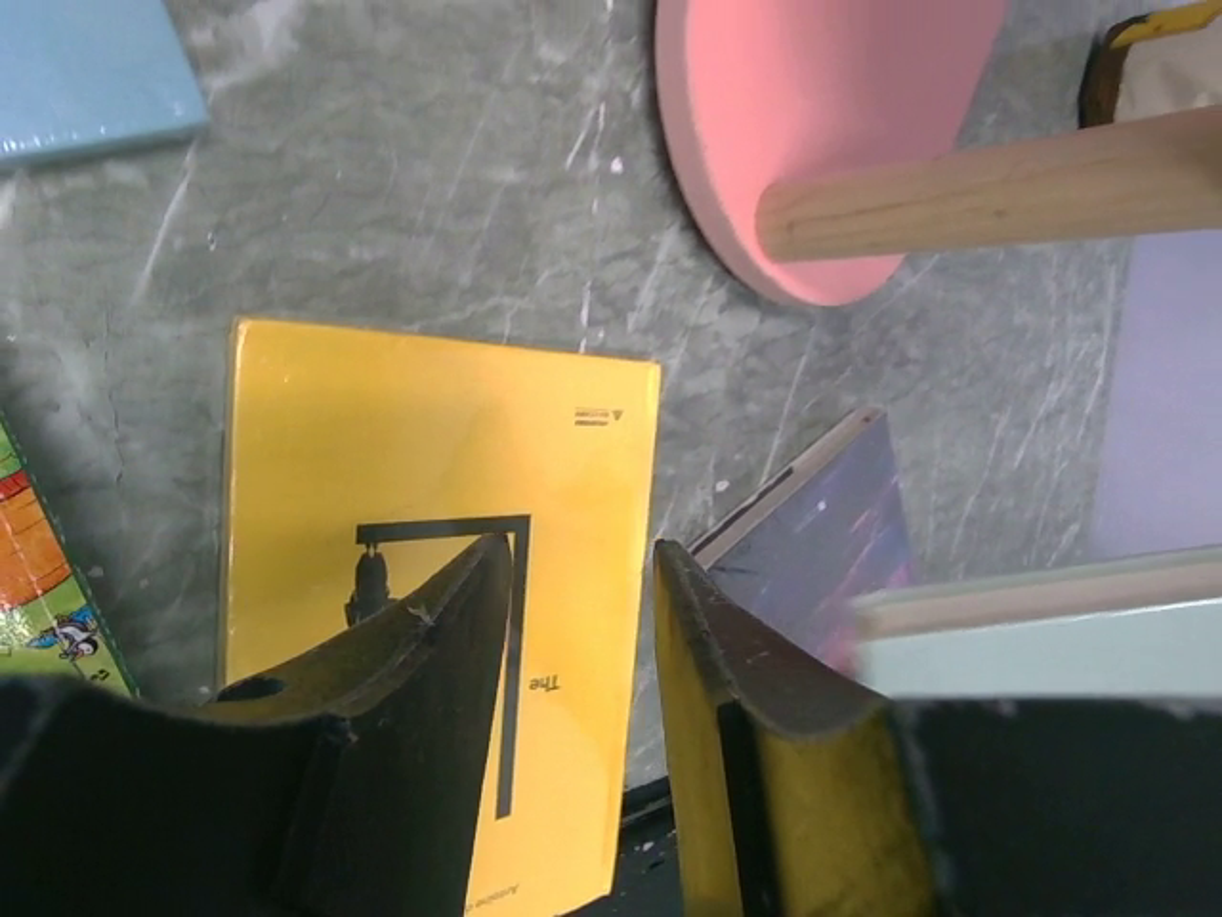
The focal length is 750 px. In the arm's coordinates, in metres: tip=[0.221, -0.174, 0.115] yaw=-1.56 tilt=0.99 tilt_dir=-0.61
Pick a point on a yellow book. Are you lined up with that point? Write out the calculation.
Yellow book: pixel (384, 447)
Spot straight below the gripper: (379, 490)
Offset right in the picture: about 0.002 m
Offset up in the picture: about 0.012 m
Picture right, in the arm's axes = (cos(yaw), sin(yaw)) = (cos(-1.56), sin(-1.56)) = (0.011, -1.000)
Picture up, in the arm's axes = (-sin(yaw), cos(yaw)) = (1.000, 0.011)
Move = offset right * picture right + offset up * picture up = 0.002 * (0.011, -1.000) + 0.012 * (1.000, 0.011) = (0.012, -0.002) m
New position = tip + move = (0.221, -0.174) + (0.012, -0.002) = (0.233, -0.176) m
Distance to move = sqrt(0.012^2 + (-0.002)^2) = 0.012 m
Lined up (within 0.02 m)? 0.012 < 0.02, so yes
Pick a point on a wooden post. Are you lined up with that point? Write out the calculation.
Wooden post: pixel (1138, 176)
Spot straight below the gripper: (379, 490)
Offset right in the picture: about 0.141 m
Offset up in the picture: about 0.086 m
Picture right, in the arm's axes = (cos(yaw), sin(yaw)) = (cos(-1.56), sin(-1.56)) = (0.011, -1.000)
Picture up, in the arm's axes = (-sin(yaw), cos(yaw)) = (1.000, 0.011)
Move = offset right * picture right + offset up * picture up = 0.141 * (0.011, -1.000) + 0.086 * (1.000, 0.011) = (0.088, -0.140) m
New position = tip + move = (0.221, -0.174) + (0.088, -0.140) = (0.309, -0.314) m
Distance to move = sqrt(0.088^2 + (-0.140)^2) = 0.165 m
Lined up (within 0.02 m)? 0.165 >= 0.02, so no
